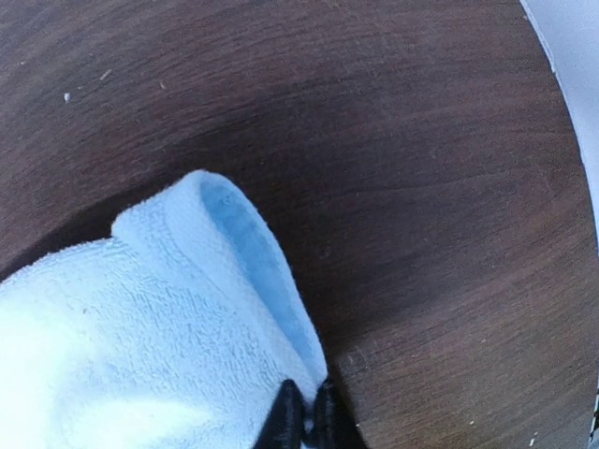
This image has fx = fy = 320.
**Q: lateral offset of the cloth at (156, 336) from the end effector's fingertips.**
Left by 5.8 centimeters.

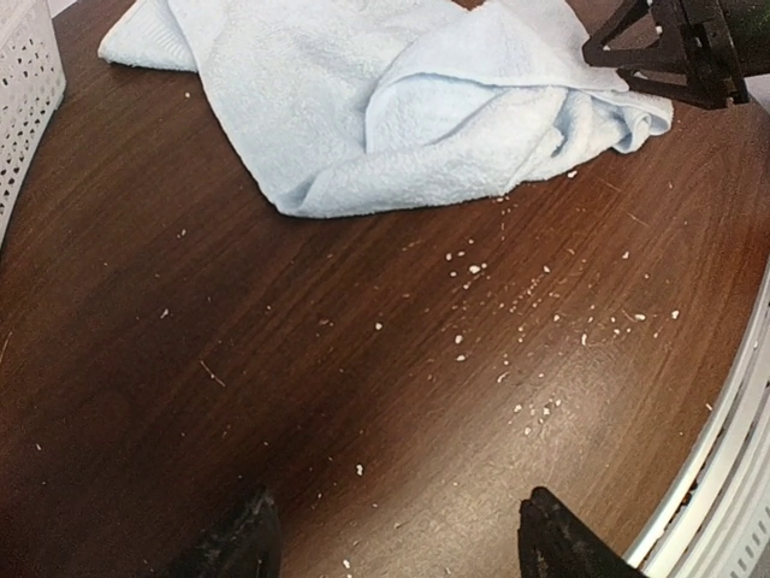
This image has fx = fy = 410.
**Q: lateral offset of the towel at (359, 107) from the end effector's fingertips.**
Left by 2.5 centimeters.

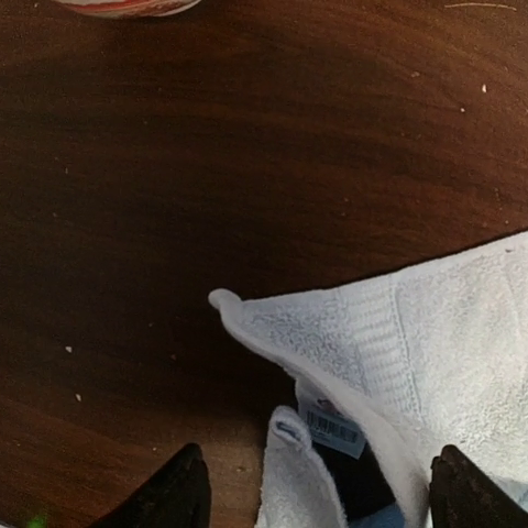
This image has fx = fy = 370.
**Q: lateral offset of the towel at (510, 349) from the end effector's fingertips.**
Right by 9.4 centimeters.

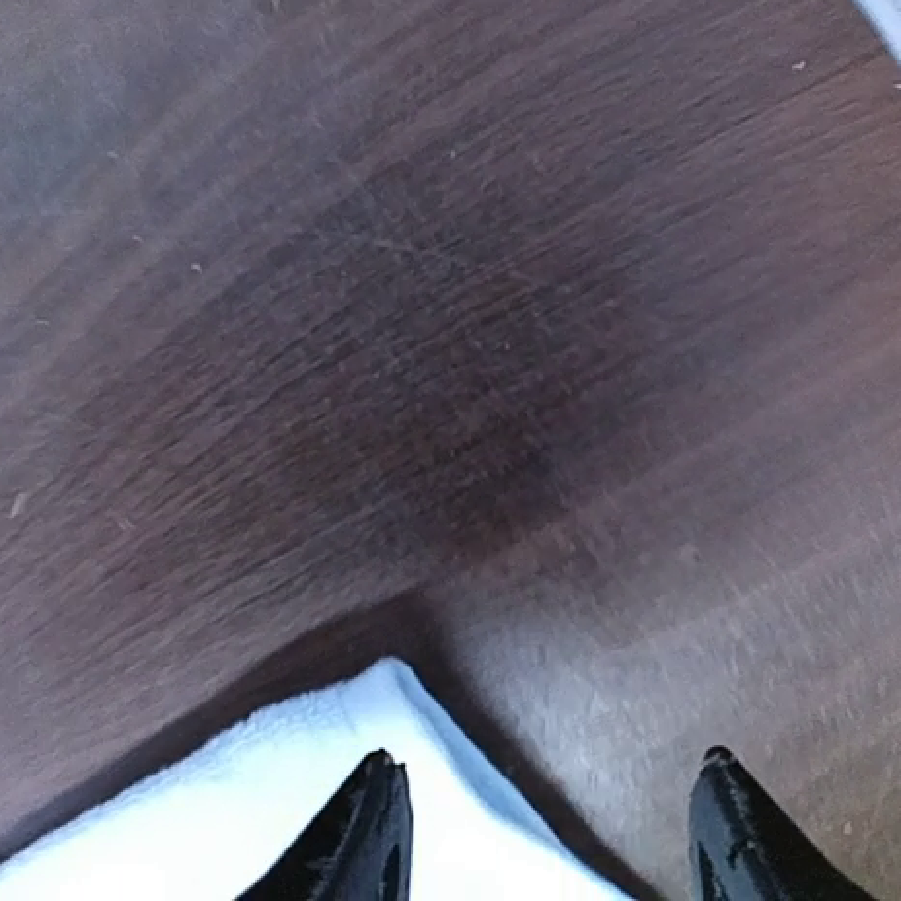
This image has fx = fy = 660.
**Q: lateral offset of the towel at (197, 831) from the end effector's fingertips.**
Left by 8.6 centimeters.

